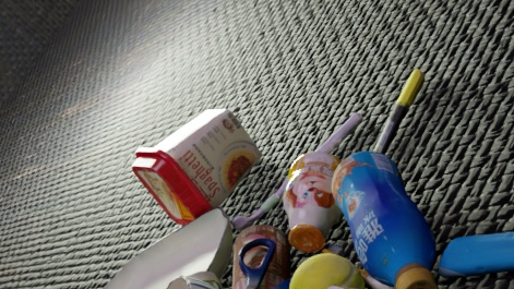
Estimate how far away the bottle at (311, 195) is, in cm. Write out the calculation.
Edges: (311, 151), (313, 253)
True size ~ 10.0 cm
Size in the image = sqrt((313 - 311)**2 + (253 - 151)**2) = 102 px
Focal length ~ 1000 px
Distance = focal length * true size / size in the image = 1000 * 10.0 / 102 = 98.0 cm
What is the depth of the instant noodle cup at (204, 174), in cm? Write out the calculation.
Edges: (149, 194), (250, 136)
True size ~ 14.3 cm
Size in the image = sqrt((250 - 149)**2 + (194 - 136)**2) = 116 px
Distance = focal length * true size / size in the image = 1000 * 14.3 / 116 = 123.3 cm
